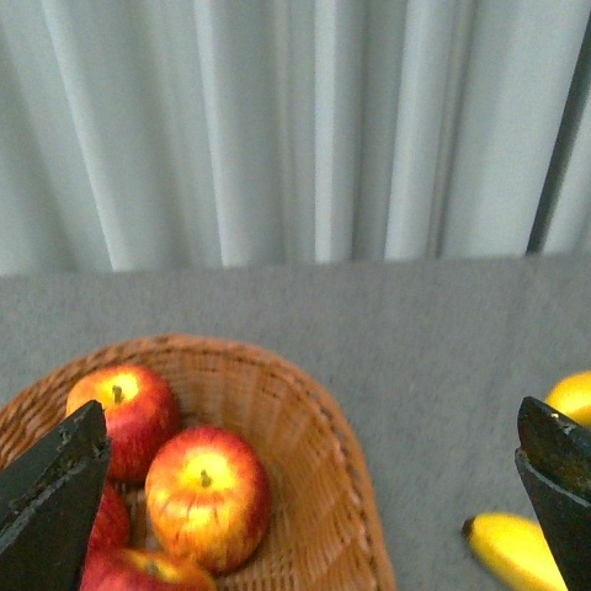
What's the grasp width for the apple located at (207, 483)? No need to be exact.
7 centimeters.
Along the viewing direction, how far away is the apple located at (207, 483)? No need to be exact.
25 centimeters.
